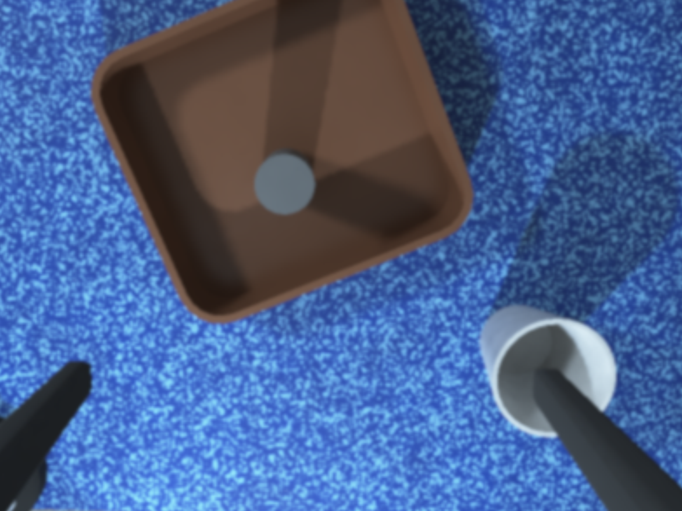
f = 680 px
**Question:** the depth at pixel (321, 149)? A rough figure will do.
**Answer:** Somewhere near 49cm.

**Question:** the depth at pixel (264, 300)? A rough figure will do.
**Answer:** Maybe 46cm.

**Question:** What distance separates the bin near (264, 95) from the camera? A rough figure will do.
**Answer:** I'd say 48cm.

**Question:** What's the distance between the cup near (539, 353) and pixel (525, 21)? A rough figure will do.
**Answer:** Looks like 25cm.

